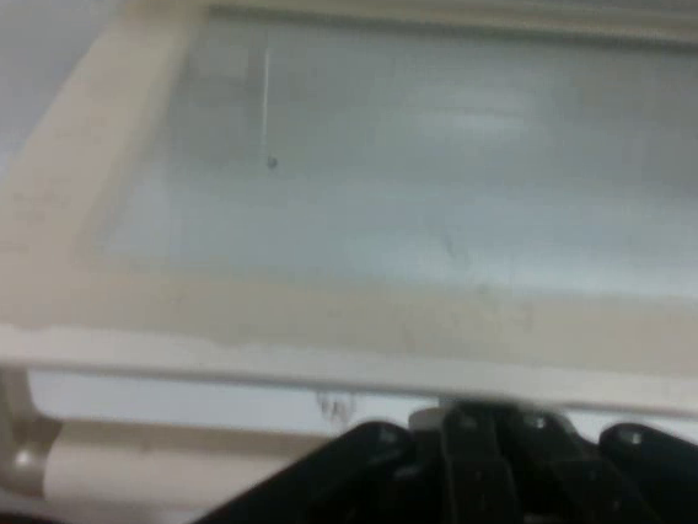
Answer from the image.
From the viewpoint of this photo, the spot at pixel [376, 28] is 370 mm away.
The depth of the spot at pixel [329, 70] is 360 mm.
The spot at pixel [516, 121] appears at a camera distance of 353 mm.
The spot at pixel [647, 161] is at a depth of 347 mm.
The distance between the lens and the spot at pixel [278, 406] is 321 mm.
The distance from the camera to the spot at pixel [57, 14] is 386 mm.
